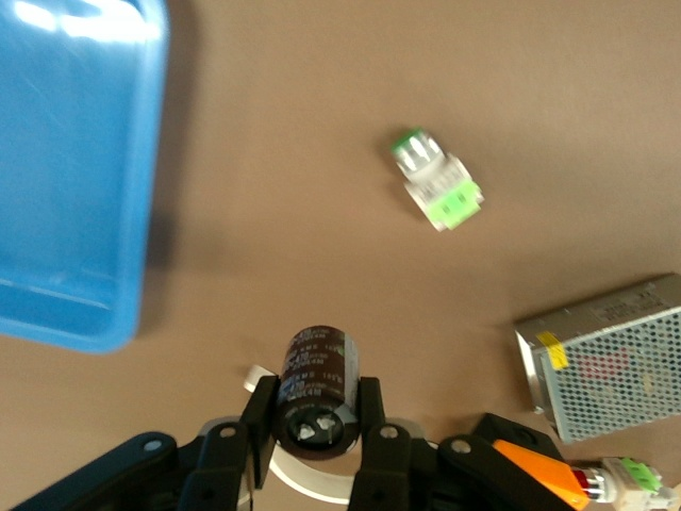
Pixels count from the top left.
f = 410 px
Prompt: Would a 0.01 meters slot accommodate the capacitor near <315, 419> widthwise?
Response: No

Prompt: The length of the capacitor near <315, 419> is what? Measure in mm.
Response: Best guess, 49 millimeters.

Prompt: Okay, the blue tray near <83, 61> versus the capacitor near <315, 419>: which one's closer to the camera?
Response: The capacitor.

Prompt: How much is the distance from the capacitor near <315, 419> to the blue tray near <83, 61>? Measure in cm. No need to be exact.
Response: About 26 centimeters.

